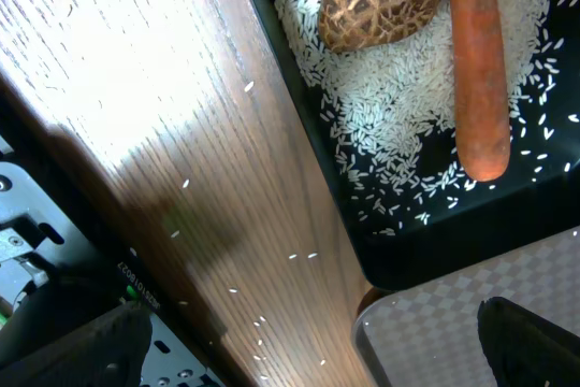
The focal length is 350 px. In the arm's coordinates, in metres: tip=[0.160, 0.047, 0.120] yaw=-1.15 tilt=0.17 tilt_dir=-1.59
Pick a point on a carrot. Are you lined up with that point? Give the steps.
Carrot: pixel (482, 143)
Going straight down, the gripper lands at: (280, 139)
Gap right in the image ≈ 0.111 m
Gap up in the image ≈ 0.005 m
Image right, in the arm's axes = (cos(yaw), sin(yaw)) = (cos(-1.15), sin(-1.15)) = (0.408, -0.913)
Image up, in the arm's axes = (-sin(yaw), cos(yaw)) = (0.913, 0.408)
Move = gap right * image right + gap up * image up = 0.111 * (0.408, -0.913) + 0.005 * (0.913, 0.408) = (0.050, -0.099) m
Goal = tip + move = (0.160, 0.047) + (0.050, -0.099) = (0.210, -0.052) m
Length of the move = sqrt(0.050^2 + (-0.099)^2) = 0.111 m
Lined up (within 0.02 m)? 0.111 >= 0.02, so no
